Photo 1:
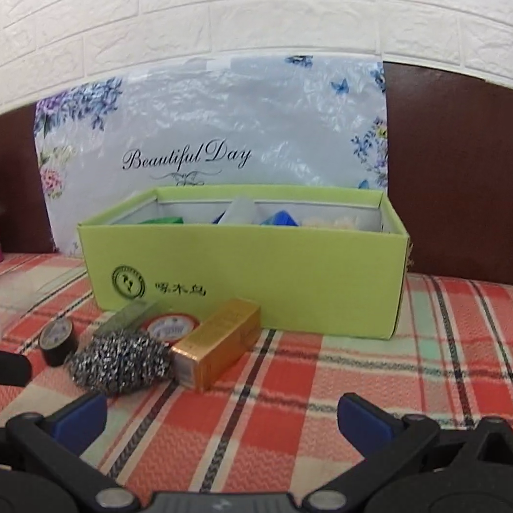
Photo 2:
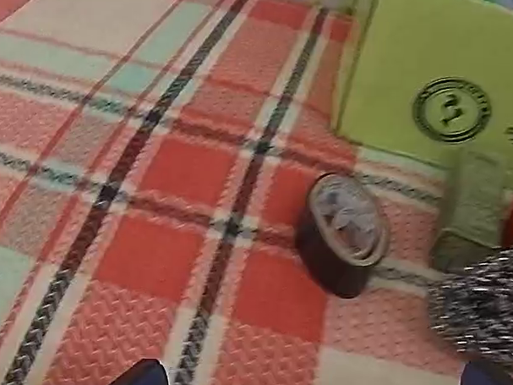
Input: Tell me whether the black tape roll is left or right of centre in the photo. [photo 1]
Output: left
